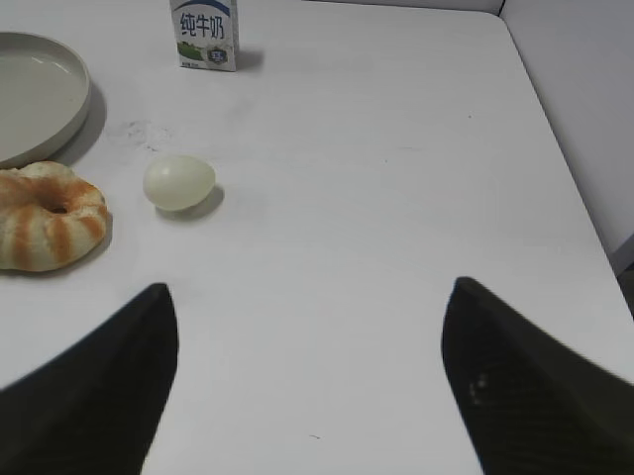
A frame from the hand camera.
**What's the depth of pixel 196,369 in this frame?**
Around 33.7 cm.

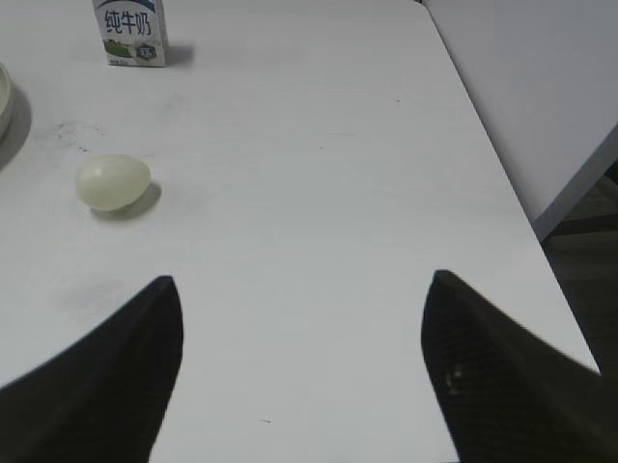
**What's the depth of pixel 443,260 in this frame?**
Around 39.0 cm.

